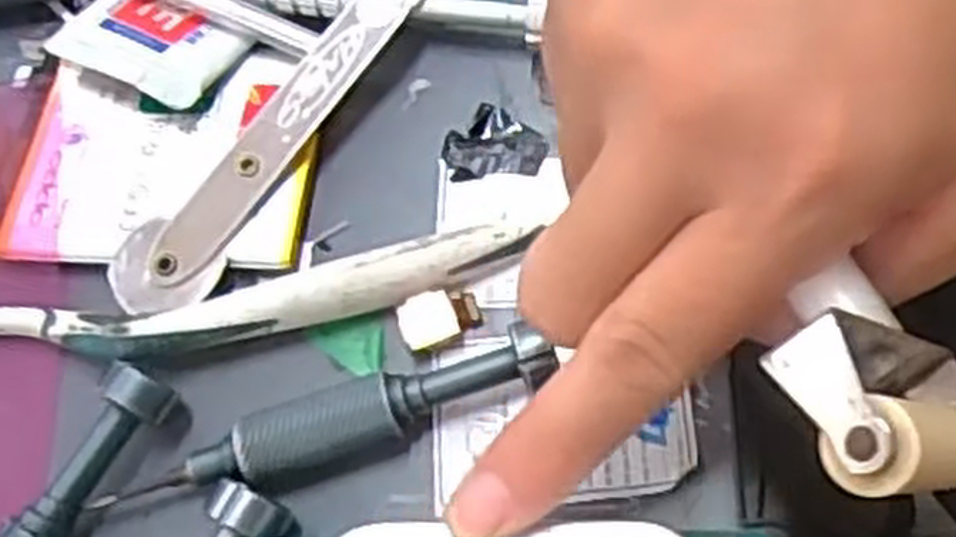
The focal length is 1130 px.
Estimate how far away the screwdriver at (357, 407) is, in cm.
25.2
